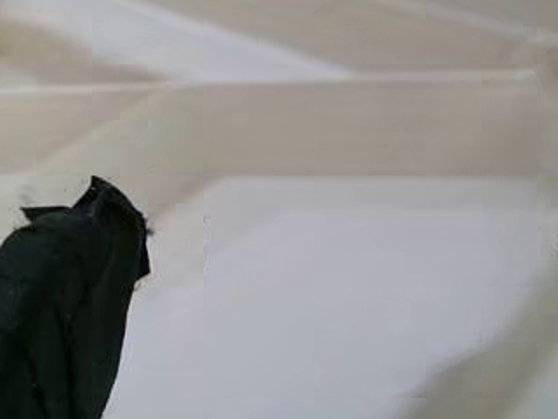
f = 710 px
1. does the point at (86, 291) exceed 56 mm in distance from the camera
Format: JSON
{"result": true}
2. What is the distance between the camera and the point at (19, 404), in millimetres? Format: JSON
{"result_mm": 68}
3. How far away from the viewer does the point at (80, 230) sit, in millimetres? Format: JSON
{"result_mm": 85}
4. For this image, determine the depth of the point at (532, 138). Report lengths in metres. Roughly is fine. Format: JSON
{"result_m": 0.18}
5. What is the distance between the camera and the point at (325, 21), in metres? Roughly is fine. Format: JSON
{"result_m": 0.26}
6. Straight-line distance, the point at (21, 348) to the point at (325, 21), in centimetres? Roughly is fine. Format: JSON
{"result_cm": 21}
